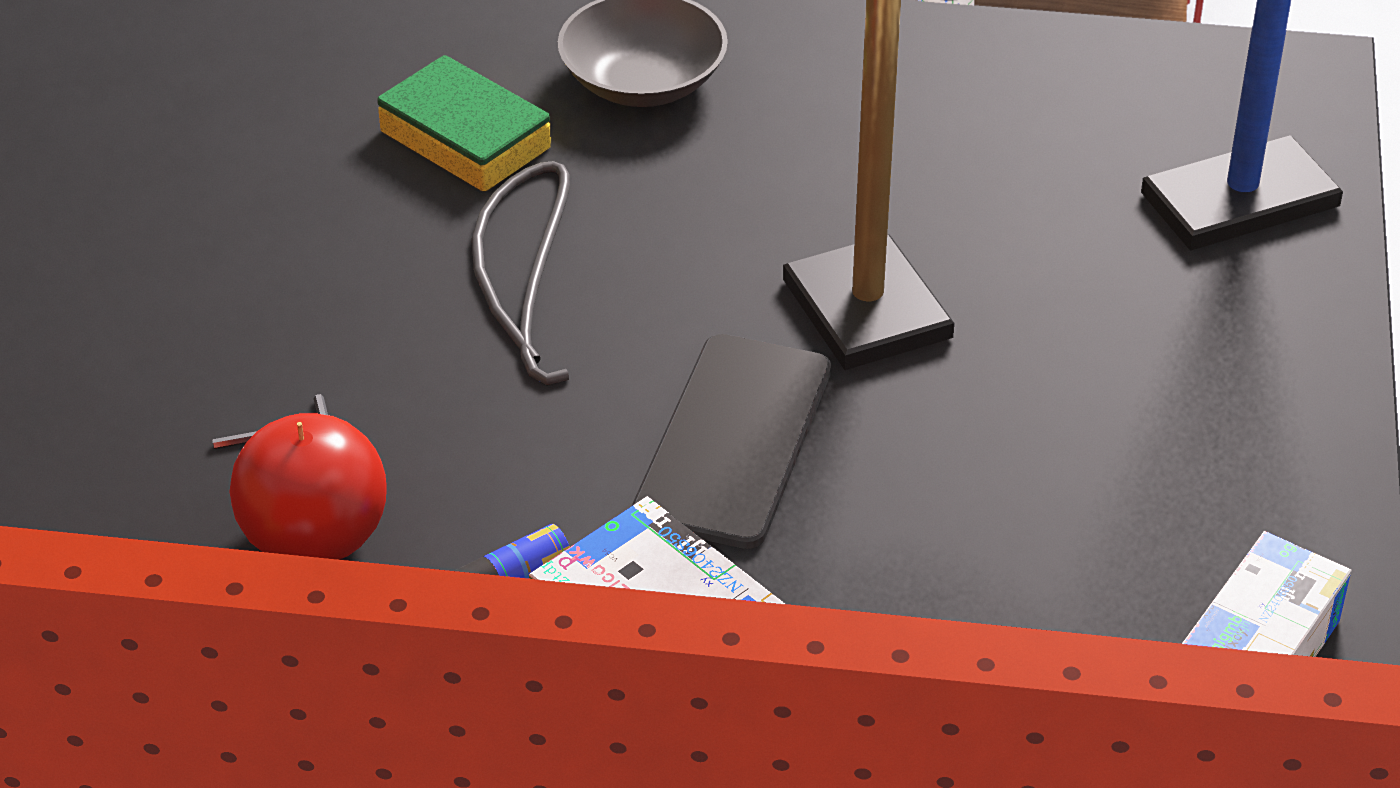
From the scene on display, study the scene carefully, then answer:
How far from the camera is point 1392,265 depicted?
2903mm

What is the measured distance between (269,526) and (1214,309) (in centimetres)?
54.0

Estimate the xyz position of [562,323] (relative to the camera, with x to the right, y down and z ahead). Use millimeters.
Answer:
(-76, -39, 1560)

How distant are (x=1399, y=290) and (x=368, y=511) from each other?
172.4 cm

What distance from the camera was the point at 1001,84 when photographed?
1716mm

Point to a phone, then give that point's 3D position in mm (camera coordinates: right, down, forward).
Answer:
(736, 438), at (19, 23, 1483)

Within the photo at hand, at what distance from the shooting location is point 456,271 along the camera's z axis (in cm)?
159.2

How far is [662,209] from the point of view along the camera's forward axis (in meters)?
1.631

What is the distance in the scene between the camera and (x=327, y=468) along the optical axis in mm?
1385

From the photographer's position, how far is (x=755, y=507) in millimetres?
1447

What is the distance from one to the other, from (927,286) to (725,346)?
0.120m

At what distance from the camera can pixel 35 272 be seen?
5.221ft

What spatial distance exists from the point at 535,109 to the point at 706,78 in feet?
0.344

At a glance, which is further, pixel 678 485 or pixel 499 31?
pixel 499 31

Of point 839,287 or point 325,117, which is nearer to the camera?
point 839,287

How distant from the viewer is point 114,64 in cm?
173.1

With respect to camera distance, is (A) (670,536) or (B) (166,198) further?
(B) (166,198)

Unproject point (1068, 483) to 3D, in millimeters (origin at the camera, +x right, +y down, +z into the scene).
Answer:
(191, 47, 1470)

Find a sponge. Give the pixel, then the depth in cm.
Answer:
[464,122], 164.7 cm
